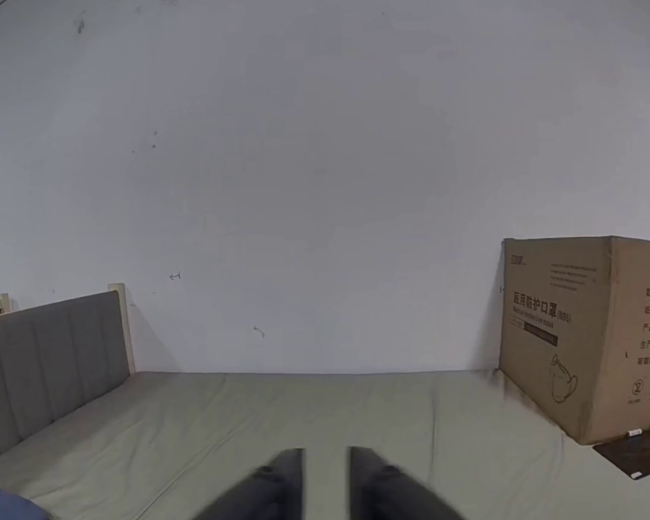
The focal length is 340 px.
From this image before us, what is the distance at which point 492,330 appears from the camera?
1194mm

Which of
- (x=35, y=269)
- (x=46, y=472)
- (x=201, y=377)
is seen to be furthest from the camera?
(x=35, y=269)

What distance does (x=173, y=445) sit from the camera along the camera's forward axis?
69.4cm

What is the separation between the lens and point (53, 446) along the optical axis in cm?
61.4

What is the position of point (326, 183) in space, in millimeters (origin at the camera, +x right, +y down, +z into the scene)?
(6, -276, 1224)

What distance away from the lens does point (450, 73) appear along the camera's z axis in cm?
117.4

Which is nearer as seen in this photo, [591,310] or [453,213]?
[591,310]

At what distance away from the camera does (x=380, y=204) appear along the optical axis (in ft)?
3.983

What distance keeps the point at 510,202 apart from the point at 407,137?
45.3 centimetres

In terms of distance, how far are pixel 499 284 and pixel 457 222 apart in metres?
0.286

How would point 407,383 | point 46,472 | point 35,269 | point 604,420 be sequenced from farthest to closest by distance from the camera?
point 35,269 → point 407,383 → point 604,420 → point 46,472

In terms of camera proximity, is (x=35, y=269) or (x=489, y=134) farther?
(x=35, y=269)

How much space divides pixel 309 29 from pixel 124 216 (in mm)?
1069

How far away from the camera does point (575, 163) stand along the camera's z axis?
1.145m

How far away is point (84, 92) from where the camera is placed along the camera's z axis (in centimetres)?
128.3

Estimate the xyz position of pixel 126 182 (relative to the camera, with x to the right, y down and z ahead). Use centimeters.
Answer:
(-82.4, -35.0, 127.5)

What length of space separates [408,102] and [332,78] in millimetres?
297

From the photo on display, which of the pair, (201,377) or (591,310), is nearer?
(591,310)

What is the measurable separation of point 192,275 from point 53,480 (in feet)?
2.913

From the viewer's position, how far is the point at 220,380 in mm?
1164

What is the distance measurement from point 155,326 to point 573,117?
1954 millimetres

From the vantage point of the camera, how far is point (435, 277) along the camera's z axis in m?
1.206

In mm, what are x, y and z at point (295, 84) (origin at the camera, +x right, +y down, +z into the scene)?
(-109, -680, 1220)
